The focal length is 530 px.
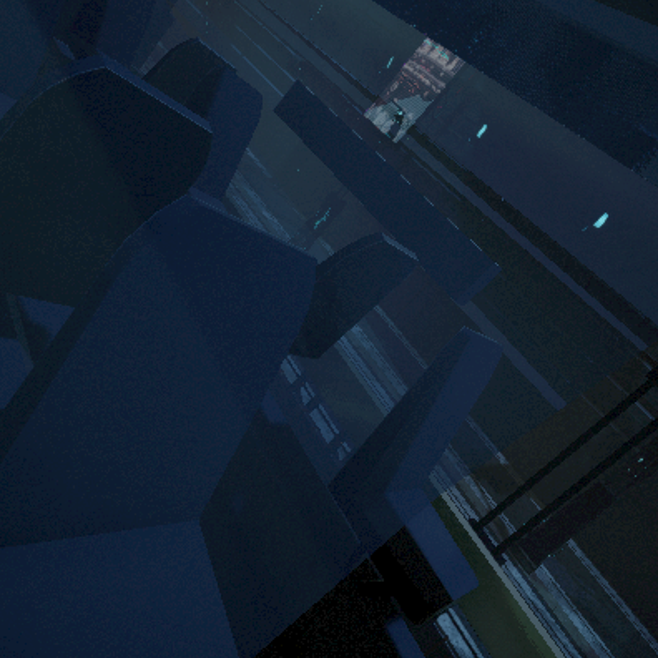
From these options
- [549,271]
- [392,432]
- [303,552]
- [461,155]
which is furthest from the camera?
[461,155]

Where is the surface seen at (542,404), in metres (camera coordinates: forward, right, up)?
(16.69, 6.68, -2.31)

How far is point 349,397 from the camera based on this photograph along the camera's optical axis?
109 inches

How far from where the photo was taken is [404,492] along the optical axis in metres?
2.11

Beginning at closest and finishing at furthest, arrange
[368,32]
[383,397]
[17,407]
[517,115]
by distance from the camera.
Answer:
[17,407] → [383,397] → [517,115] → [368,32]

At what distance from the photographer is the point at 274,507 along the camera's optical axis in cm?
210

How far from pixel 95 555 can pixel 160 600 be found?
0.15 m

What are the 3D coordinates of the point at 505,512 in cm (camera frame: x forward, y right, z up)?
(1349, 443, -454)

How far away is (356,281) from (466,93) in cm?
2065

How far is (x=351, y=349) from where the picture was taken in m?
14.6

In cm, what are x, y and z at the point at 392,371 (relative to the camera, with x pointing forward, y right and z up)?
(1571, 190, -120)

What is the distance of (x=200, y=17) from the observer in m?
31.4

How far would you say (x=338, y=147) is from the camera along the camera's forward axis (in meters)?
3.09

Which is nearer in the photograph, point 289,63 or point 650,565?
point 650,565

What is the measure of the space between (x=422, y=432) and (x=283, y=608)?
78 cm

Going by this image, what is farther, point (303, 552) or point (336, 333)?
point (336, 333)

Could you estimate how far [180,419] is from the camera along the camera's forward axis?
3.47ft

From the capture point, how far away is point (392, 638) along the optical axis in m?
1.96

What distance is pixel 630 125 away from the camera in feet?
3.91

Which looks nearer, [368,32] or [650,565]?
[650,565]

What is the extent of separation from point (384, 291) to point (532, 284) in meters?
16.2

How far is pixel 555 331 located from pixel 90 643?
1739cm

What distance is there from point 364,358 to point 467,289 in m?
12.4
